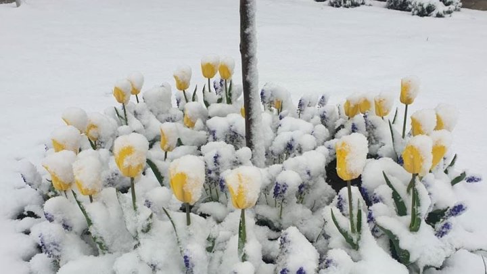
The tulip stem near column 350, row 207 sits 86.8 centimeters from the camera.
Between the surface at column 358, row 233 and the surface at column 104, row 139, the one that comes first in depth is the surface at column 358, row 233.
Relative to the camera, the surface at column 65, row 136 sits at a depth of 98.9 centimeters.
